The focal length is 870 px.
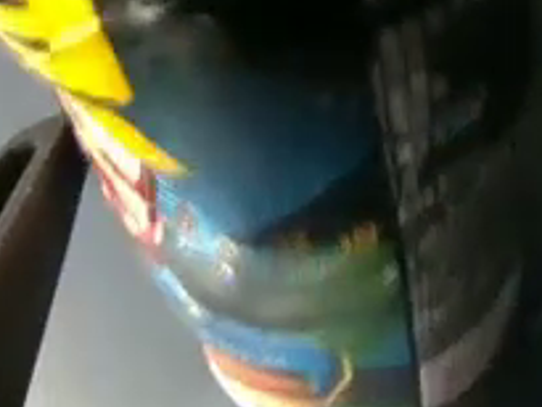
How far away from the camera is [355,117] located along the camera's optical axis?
0.077 metres

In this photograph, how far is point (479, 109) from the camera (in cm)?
8.3

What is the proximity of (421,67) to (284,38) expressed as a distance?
14 millimetres

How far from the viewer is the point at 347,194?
8.6 centimetres

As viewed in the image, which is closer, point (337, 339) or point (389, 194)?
point (389, 194)

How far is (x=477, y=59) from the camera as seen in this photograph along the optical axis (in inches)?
3.00

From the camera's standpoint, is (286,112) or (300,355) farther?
(300,355)

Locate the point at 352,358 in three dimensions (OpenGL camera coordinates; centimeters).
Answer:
(1.1, -2.1, -11.9)

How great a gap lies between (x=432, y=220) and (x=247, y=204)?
0.83 inches

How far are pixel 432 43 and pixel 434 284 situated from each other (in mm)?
43

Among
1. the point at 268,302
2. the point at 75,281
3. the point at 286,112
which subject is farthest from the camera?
the point at 75,281

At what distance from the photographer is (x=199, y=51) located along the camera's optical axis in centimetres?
6.9

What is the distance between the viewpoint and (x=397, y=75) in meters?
0.073

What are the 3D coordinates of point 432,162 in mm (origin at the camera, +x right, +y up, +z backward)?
(16, 4, -85)

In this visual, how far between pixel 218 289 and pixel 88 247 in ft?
0.382

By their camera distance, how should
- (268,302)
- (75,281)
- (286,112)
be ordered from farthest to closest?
(75,281), (268,302), (286,112)

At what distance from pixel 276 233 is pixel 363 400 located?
53 millimetres

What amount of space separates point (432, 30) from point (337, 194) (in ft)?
0.070

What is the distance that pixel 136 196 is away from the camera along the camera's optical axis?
3.71 inches

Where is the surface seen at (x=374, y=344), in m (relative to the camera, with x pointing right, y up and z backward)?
(0.014, -0.019, -0.115)

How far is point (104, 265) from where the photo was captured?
213mm

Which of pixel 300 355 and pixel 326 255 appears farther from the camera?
pixel 300 355

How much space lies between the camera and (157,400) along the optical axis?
196mm
